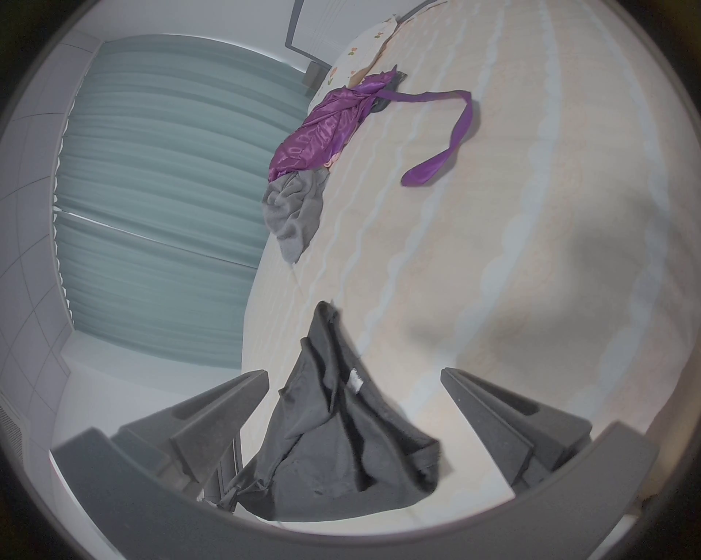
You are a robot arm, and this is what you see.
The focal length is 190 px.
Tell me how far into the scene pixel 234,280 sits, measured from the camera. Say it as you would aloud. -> sixty-five inches
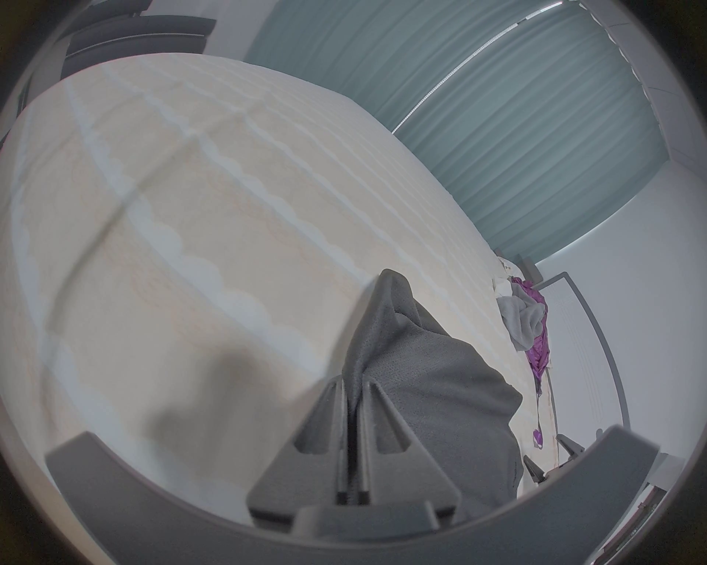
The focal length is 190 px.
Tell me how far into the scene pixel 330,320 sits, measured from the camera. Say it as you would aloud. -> four inches
